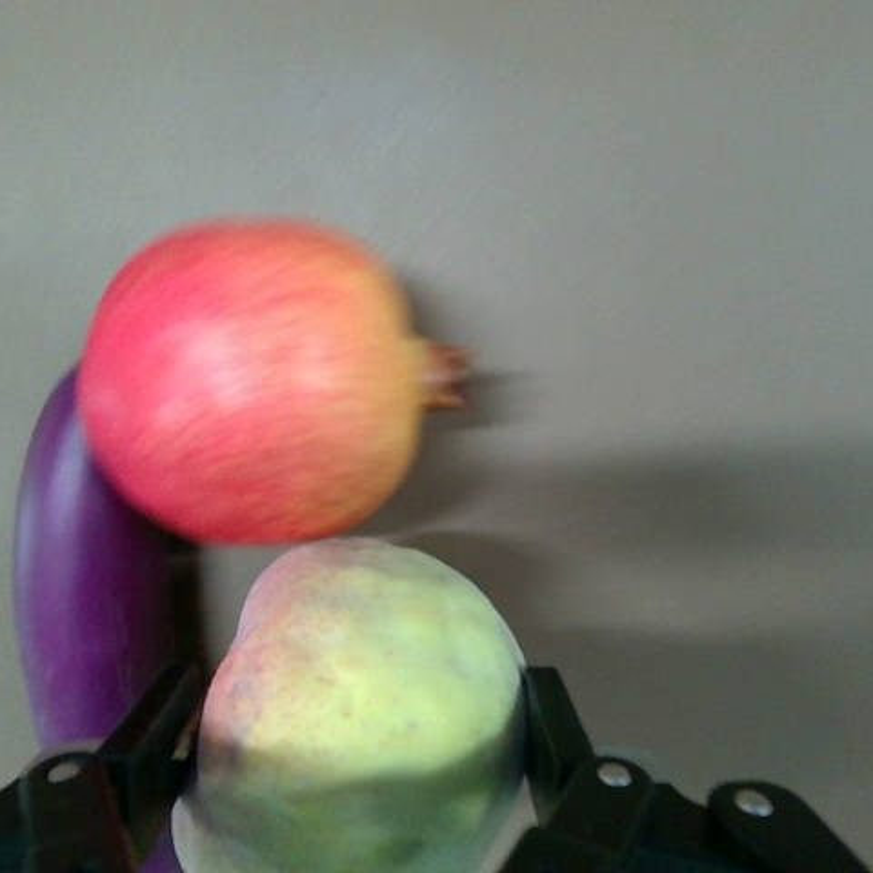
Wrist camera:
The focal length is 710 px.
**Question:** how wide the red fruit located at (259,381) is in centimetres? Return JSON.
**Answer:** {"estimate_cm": 7.7}

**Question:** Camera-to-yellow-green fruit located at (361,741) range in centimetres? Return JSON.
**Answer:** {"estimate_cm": 11.9}

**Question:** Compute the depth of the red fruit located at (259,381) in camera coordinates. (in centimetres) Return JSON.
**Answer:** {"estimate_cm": 13.9}

